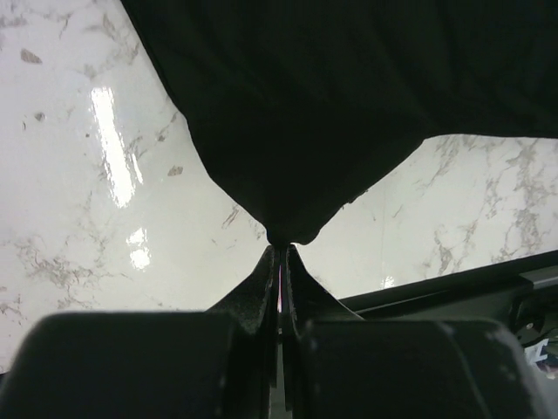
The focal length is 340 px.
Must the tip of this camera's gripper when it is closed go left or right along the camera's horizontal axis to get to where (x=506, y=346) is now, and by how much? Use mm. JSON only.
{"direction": "right", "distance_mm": 23}

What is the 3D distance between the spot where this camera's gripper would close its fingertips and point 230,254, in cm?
13.4

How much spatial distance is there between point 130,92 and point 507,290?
0.418m

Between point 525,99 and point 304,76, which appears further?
point 525,99

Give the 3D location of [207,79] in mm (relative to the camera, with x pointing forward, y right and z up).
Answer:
(224, -50, 86)

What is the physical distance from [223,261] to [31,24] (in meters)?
0.194

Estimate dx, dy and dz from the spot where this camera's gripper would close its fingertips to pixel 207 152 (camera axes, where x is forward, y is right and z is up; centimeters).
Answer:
(8.8, -5.2, 5.9)

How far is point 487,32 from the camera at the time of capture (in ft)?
0.878

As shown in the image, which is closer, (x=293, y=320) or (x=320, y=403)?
(x=320, y=403)

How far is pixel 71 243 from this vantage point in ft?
0.786

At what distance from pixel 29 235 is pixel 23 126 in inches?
2.88

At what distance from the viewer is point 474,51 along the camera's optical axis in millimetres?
269

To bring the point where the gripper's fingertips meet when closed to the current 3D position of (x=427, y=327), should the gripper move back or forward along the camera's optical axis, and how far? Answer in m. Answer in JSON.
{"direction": "back", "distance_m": 0.116}

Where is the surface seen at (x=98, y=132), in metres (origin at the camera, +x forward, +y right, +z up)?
(0.221, -0.121, 0.051)

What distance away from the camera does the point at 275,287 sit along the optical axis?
9.9 centimetres

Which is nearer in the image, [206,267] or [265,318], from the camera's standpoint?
[265,318]

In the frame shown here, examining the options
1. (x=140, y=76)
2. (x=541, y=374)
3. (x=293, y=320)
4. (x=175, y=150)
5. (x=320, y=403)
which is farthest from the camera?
(x=541, y=374)

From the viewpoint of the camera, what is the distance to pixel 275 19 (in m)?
0.224

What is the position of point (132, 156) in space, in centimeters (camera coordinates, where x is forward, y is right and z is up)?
(23.1, -10.3, 3.7)

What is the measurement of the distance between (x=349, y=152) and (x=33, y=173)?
0.697ft

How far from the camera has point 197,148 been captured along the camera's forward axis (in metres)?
0.238

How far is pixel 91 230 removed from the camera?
0.240 m

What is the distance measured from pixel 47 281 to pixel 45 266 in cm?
1.2

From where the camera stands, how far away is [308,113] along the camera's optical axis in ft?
0.812

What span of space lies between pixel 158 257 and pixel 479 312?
13.57 inches

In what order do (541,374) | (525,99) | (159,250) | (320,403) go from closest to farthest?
(320,403)
(159,250)
(525,99)
(541,374)

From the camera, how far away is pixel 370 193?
0.953 feet
